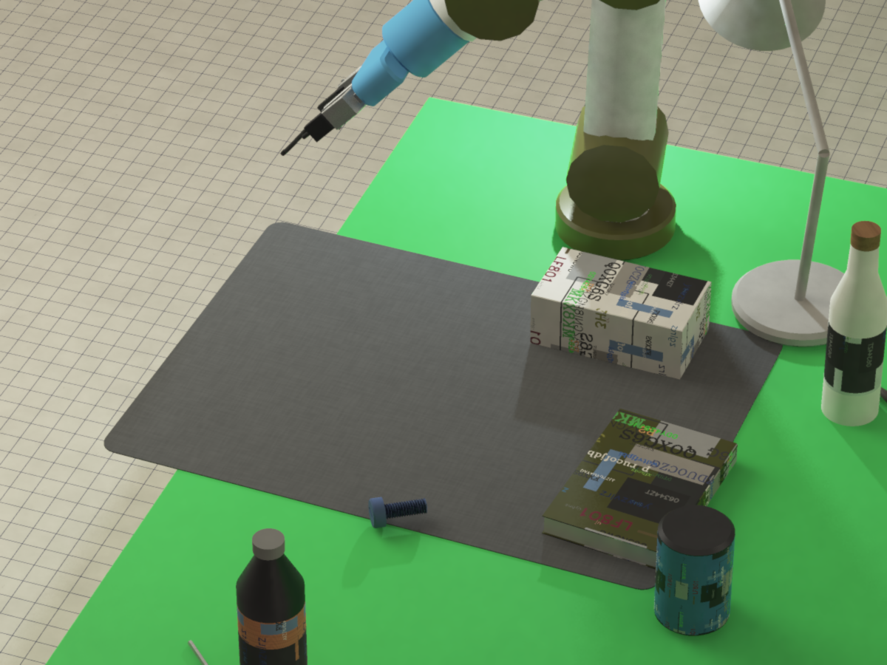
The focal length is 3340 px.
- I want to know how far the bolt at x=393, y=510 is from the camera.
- 3.36 metres.
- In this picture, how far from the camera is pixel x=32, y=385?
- 4.57 metres.
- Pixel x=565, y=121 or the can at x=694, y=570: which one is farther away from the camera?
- Pixel x=565, y=121.
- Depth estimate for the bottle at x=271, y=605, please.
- 3.07 metres.
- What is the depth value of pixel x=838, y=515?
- 3.38 metres.
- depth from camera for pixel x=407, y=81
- 5.18 metres.
